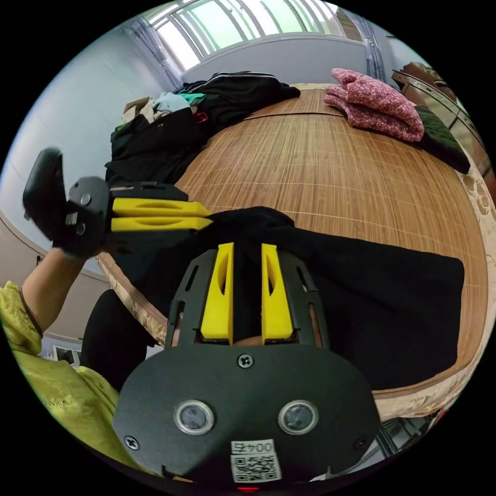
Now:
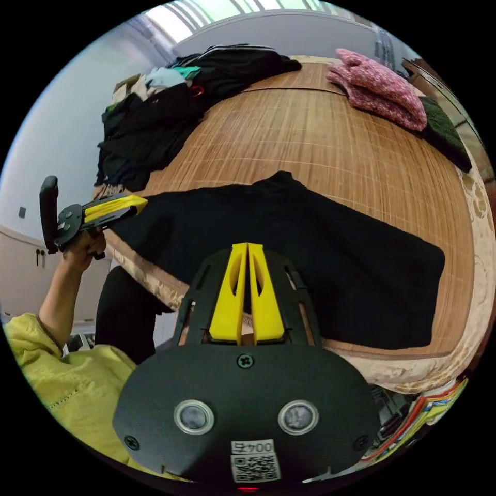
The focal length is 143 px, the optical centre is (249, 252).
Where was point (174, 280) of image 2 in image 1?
[162, 315]
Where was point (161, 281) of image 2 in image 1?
[149, 313]
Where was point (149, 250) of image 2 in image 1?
[140, 277]
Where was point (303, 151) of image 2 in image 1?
[305, 172]
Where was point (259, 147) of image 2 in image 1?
[259, 171]
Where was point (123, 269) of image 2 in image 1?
[115, 294]
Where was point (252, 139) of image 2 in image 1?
[253, 163]
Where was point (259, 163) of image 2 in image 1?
[259, 186]
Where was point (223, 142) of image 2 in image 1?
[224, 168]
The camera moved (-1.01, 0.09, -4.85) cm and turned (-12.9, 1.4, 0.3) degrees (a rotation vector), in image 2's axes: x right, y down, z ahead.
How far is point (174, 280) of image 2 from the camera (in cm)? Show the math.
In image 1: (162, 315)
Lens distortion: too large to triangulate
Estimated depth ≈ 36.0 cm
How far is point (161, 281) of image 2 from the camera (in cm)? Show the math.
In image 1: (149, 313)
Lens distortion: too large to triangulate
Estimated depth ≈ 38.2 cm
